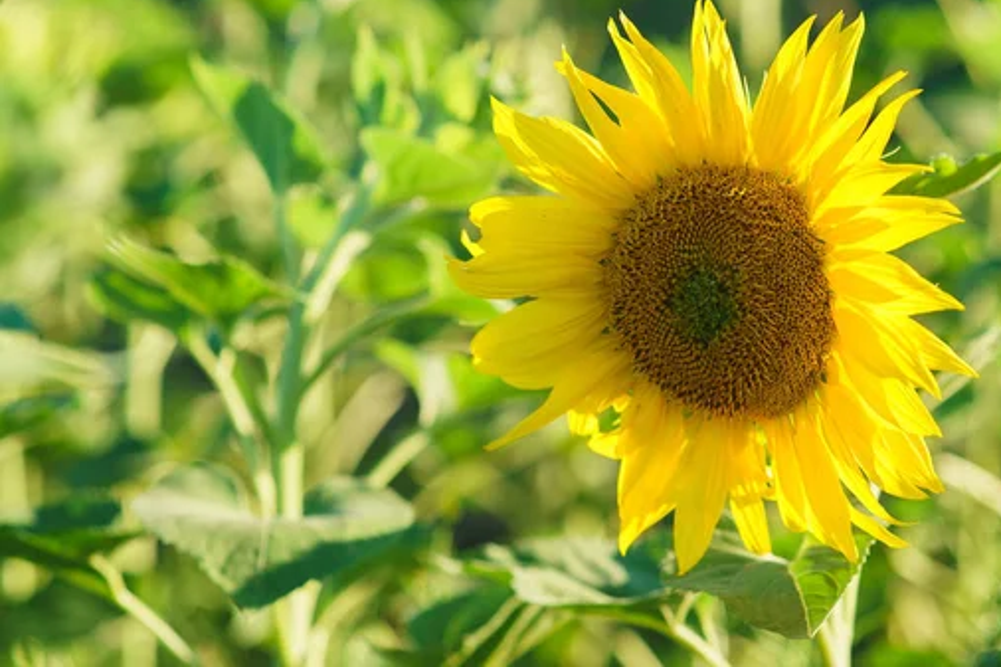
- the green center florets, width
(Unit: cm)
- about 2.4 cm
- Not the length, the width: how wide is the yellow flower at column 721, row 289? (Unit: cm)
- about 20.7 cm
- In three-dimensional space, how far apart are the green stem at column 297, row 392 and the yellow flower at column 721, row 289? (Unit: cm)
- about 18.9 cm
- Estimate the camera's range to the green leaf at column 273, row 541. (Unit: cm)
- about 71.2 cm
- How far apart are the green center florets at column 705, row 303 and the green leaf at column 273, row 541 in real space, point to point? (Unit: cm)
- about 17.9 cm
